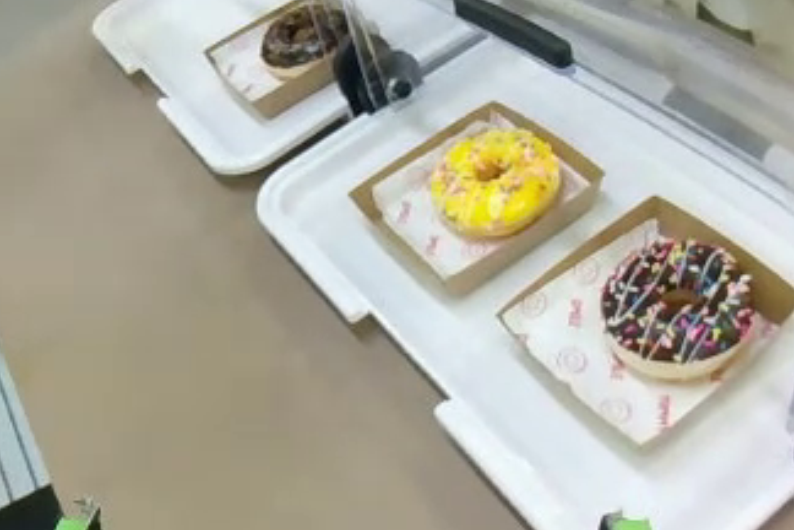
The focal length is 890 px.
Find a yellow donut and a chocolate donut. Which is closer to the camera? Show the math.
Yellow donut: at (496, 182), depth ≈ 61.4 cm
Chocolate donut: at (300, 40), depth ≈ 83.9 cm
Comparison: 61.4 < 83.9
Closer to the camera: yellow donut
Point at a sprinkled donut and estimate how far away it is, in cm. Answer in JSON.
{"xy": [677, 300], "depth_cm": 49.3}
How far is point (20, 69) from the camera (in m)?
1.10
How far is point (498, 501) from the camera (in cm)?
49.8
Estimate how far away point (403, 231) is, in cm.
65.0
